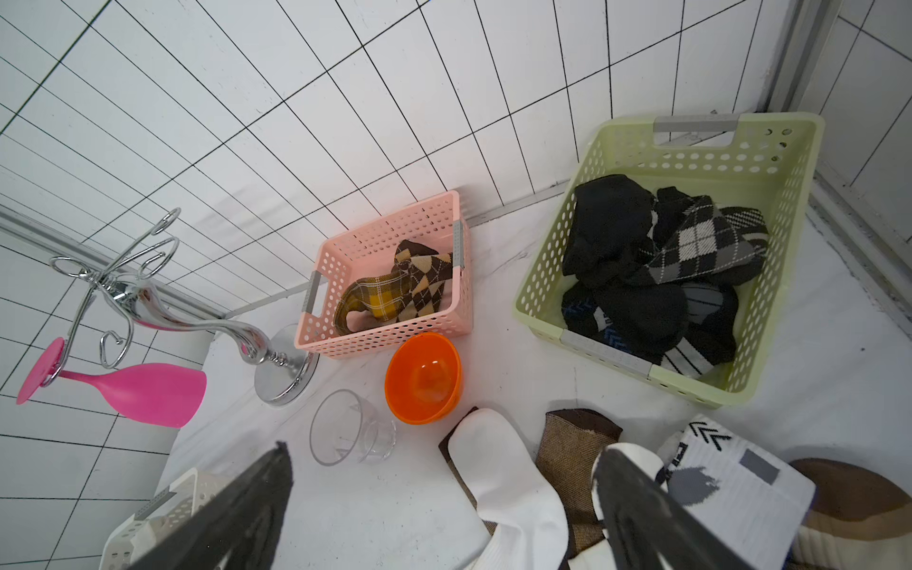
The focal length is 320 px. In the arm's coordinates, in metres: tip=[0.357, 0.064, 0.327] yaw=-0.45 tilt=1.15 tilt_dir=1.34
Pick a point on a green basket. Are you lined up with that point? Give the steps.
Green basket: at (547, 276)
Spot straight below the gripper: (581, 516)
Gap right in the picture ≈ 0.020 m, after correcting for the viewing angle (in raw pixels, the point is left of the landing spot)
Gap up in the picture ≈ 0.236 m
Picture right, in the arm's axes = (cos(yaw), sin(yaw)) = (cos(-0.45), sin(-0.45)) = (0.900, -0.435)
Picture up, in the arm's axes = (-sin(yaw), cos(yaw)) = (0.435, 0.900)
Move = gap right * picture right + gap up * picture up = 0.020 * (0.900, -0.435) + 0.236 * (0.435, 0.900) = (0.121, 0.204) m
Goal = tip + move = (0.357, 0.064) + (0.121, 0.204) = (0.478, 0.268) m
Length of the move = sqrt(0.121^2 + 0.204^2) = 0.237 m
Lined up (within 0.02 m)? 0.237 >= 0.02, so no
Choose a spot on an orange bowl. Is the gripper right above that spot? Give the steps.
Orange bowl: at (423, 378)
Spot straight below the gripper: (581, 516)
Gap right in the picture ≈ -0.173 m
Gap up in the picture ≈ 0.152 m
Picture right, in the arm's axes = (cos(yaw), sin(yaw)) = (cos(-0.45), sin(-0.45)) = (0.900, -0.435)
Picture up, in the arm's axes = (-sin(yaw), cos(yaw)) = (0.435, 0.900)
Move = gap right * picture right + gap up * picture up = -0.173 * (0.900, -0.435) + 0.152 * (0.435, 0.900) = (-0.090, 0.212) m
Goal = tip + move = (0.357, 0.064) + (-0.090, 0.212) = (0.267, 0.276) m
Length of the move = sqrt((-0.090)^2 + 0.212^2) = 0.230 m
Lined up (within 0.02 m)? 0.230 >= 0.02, so no
